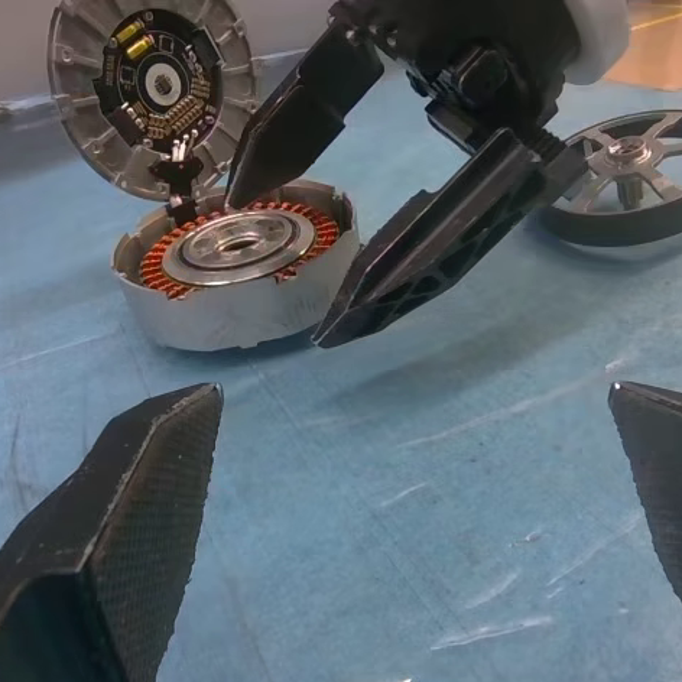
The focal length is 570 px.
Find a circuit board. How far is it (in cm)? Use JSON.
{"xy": [159, 93], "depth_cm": 23.2}
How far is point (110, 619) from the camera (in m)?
0.062
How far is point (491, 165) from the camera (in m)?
0.153
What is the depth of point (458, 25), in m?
0.152
